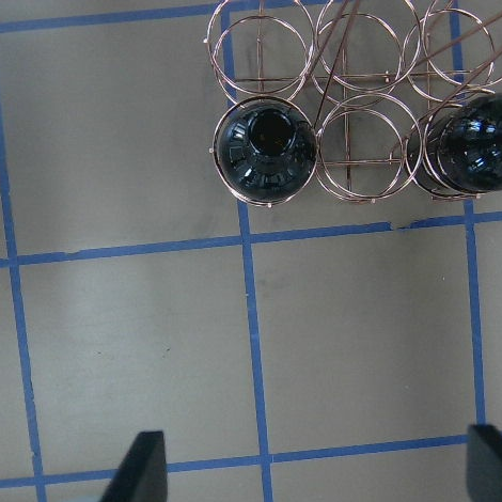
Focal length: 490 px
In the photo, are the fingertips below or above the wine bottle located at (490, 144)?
below

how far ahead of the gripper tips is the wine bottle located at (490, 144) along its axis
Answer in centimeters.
19.5 centimetres

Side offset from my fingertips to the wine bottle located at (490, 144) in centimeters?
right 13.7 centimetres

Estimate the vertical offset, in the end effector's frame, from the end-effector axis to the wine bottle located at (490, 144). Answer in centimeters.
up 11.9 centimetres

